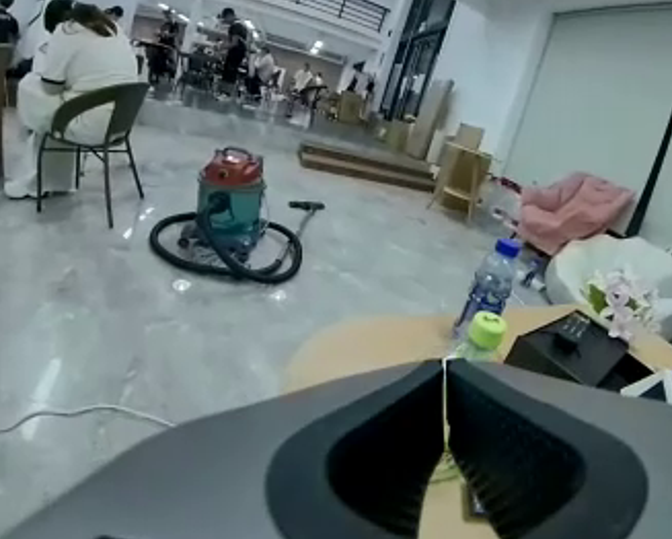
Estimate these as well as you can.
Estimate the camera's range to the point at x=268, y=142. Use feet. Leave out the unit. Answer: 12.0
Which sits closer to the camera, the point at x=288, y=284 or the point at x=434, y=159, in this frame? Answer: point at x=288, y=284
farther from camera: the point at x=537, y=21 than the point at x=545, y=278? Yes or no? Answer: Yes
